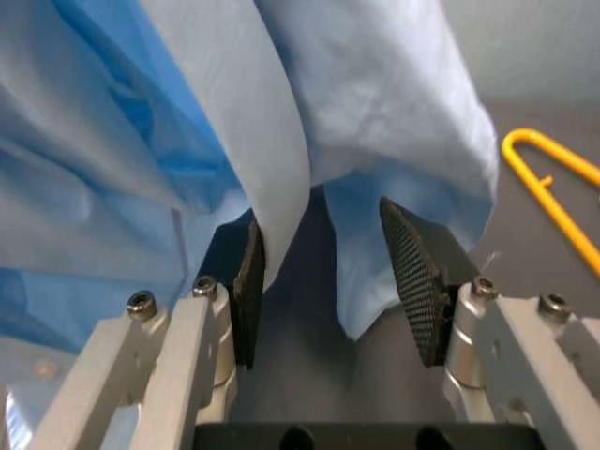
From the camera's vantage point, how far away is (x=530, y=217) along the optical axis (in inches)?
12.68

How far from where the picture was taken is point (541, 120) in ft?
1.37

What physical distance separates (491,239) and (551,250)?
0.171 feet

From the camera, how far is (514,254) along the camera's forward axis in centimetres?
30.2

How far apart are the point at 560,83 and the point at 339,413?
498 mm

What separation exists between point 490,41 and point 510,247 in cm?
27.8

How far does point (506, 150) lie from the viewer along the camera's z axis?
1.192ft

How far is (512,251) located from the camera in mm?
304

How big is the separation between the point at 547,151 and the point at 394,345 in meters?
0.28

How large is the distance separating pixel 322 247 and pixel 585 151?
0.34 meters

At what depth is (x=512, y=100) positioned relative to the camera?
0.47 meters

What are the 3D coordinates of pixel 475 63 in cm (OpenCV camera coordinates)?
(28.0, -19.2, 47.6)

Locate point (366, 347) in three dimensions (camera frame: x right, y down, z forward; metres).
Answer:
(0.059, 0.079, 0.263)

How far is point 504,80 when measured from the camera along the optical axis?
47.4cm

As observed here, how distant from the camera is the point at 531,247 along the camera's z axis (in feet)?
0.99

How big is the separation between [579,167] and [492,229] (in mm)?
123

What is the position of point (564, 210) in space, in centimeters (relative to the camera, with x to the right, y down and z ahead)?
(28.2, -1.2, 32.0)

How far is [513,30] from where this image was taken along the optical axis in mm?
439
